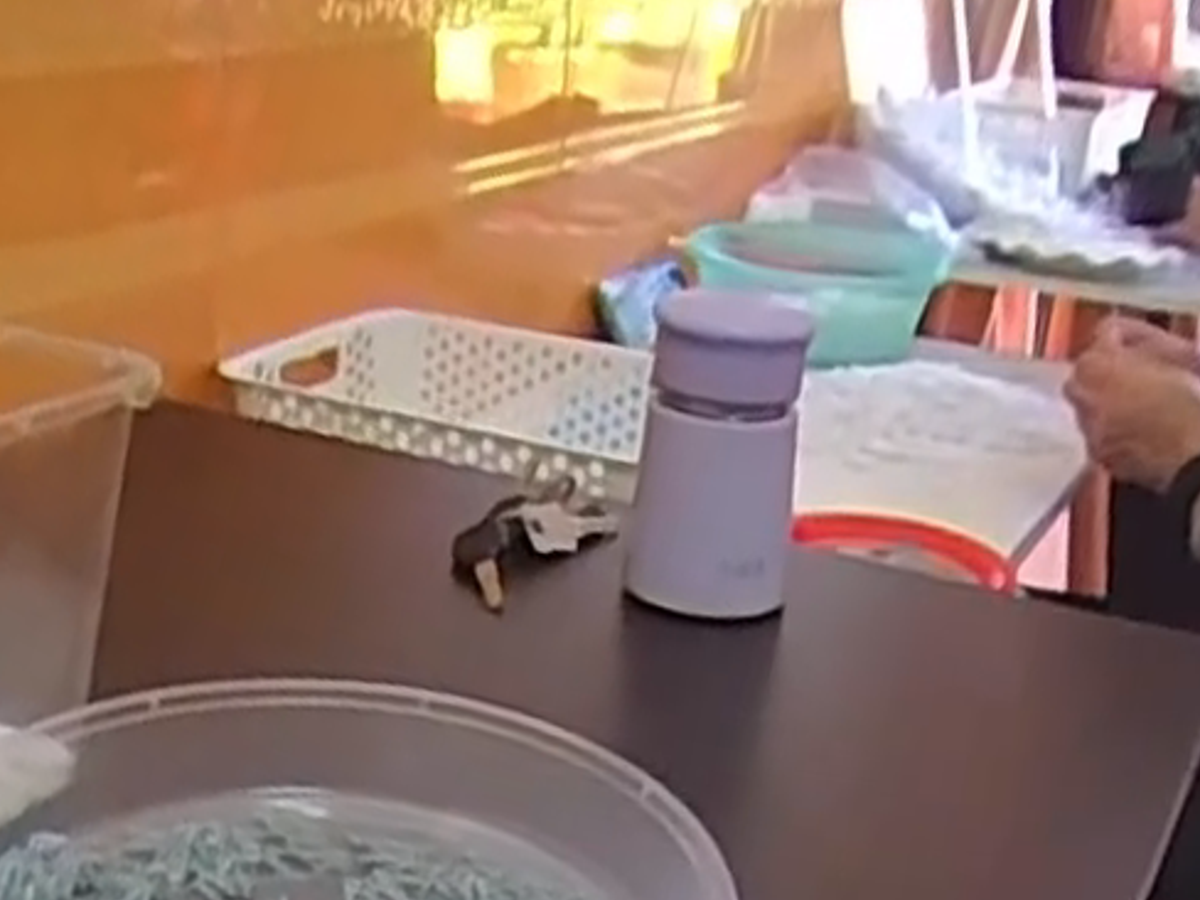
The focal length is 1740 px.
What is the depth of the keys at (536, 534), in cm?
80.6
